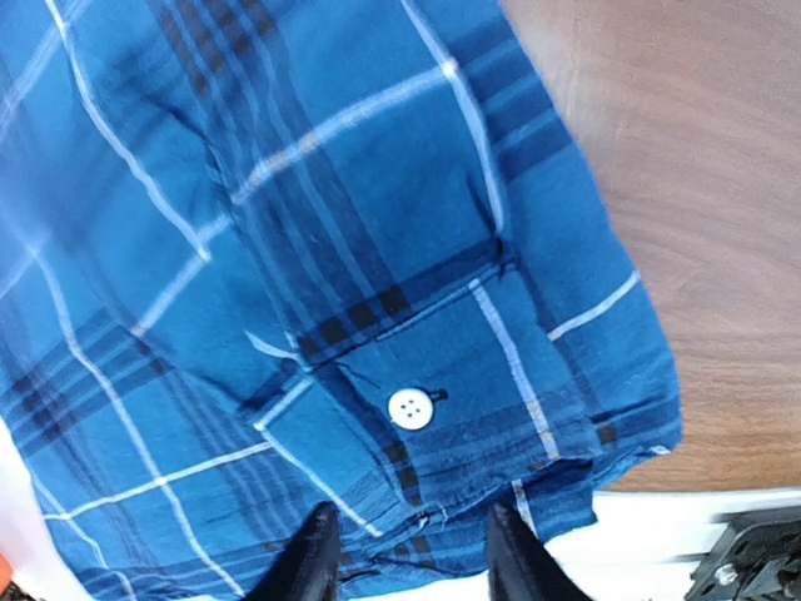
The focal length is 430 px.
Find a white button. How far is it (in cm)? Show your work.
Location: (409, 408)
Edges: (388, 409), (433, 409)
Span in pixels = 433 - 388 = 45 px
Actual span ~ 1.4 cm
Depth = focal length * actual span / span in pixels = 430 * 1.4 / 45 = 13.4 cm
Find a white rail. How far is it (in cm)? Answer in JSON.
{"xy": [700, 517], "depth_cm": 14.4}
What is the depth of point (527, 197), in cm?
10.7
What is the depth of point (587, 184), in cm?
10.4
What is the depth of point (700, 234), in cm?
11.1
